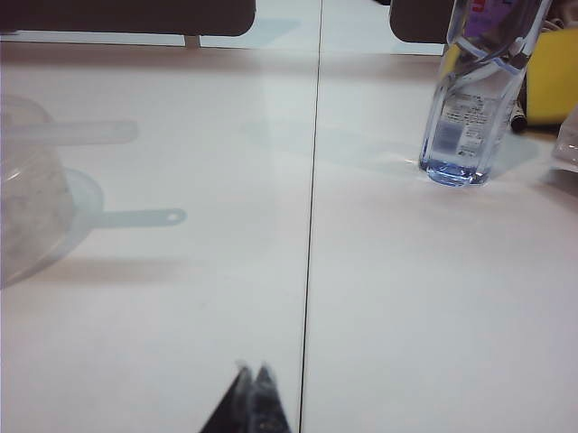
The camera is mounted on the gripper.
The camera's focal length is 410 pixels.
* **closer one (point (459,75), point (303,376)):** point (303,376)
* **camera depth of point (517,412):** 20.9 centimeters
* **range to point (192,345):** 23.5 centimeters
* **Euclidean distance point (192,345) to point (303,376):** 6.6 centimeters
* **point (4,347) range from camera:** 23.1 centimeters
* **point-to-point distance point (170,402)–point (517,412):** 17.6 centimeters
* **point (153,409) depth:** 20.5 centimeters
